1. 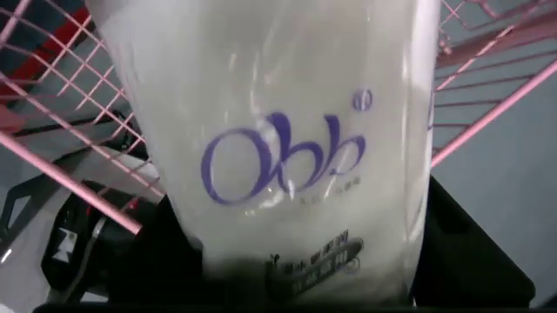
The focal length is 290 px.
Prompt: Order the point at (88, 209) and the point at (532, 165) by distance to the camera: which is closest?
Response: The point at (88, 209) is closer.

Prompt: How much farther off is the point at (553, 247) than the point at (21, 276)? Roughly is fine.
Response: The point at (553, 247) is 419 millimeters farther back.

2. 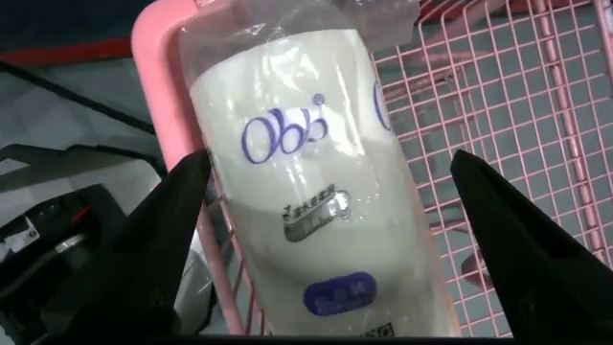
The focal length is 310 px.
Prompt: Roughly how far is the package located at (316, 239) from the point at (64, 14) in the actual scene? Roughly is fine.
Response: My estimate is 889 millimeters.

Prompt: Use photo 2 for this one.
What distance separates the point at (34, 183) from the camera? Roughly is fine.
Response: Close to 587 millimeters.

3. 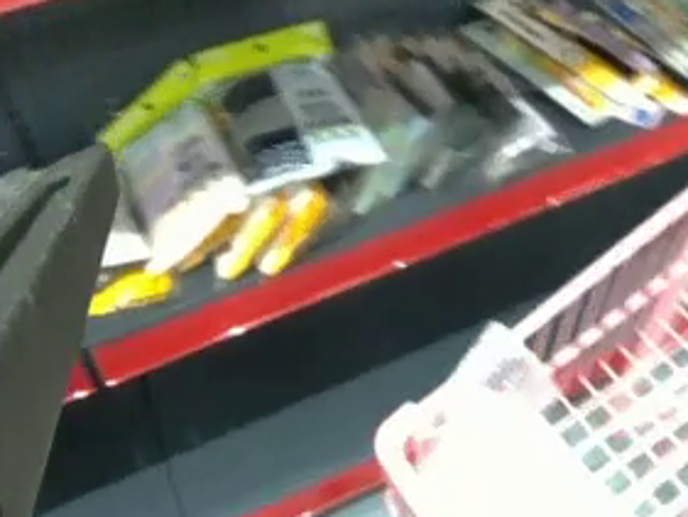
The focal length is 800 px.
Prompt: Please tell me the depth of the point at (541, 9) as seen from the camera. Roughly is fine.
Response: 1012 millimeters, roughly.

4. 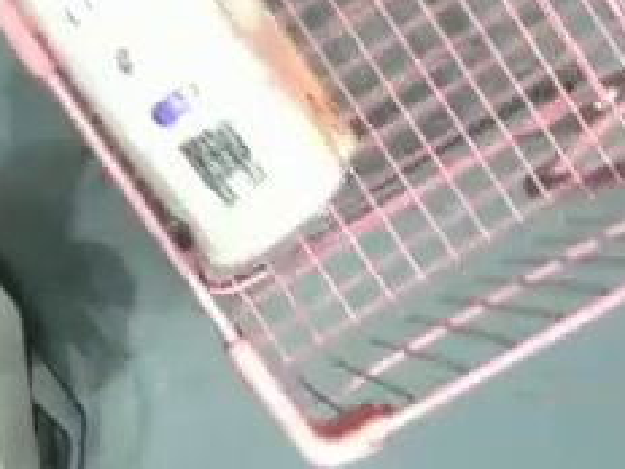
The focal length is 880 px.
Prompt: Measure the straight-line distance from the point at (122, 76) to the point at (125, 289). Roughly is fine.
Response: Close to 734 millimeters.

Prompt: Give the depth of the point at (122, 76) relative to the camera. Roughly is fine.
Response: Roughly 377 millimeters from the viewpoint.

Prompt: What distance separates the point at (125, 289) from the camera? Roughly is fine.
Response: Around 1082 millimeters.

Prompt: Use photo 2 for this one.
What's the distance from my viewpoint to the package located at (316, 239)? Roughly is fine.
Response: About 98 millimeters from the camera.

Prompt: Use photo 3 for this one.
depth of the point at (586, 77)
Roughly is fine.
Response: About 936 millimeters.

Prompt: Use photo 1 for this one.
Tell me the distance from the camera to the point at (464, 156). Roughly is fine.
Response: Looks like 997 millimeters.

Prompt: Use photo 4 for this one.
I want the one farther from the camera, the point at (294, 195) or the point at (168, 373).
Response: The point at (168, 373) sits farther back.

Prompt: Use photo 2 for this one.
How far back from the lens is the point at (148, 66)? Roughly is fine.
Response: Around 131 millimeters.

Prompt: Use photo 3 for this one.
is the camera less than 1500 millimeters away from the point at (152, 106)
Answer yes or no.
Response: yes

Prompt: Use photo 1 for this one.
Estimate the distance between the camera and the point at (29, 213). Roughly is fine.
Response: Close to 697 millimeters.

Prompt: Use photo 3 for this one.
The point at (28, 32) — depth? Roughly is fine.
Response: 850 millimeters from the camera.

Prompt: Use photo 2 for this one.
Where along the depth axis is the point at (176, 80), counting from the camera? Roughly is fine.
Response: Its depth is about 137 millimeters.

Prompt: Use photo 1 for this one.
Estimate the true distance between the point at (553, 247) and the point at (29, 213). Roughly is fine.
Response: They're about 1798 millimeters apart.

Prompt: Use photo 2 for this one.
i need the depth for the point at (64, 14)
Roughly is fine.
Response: Looks like 704 millimeters.

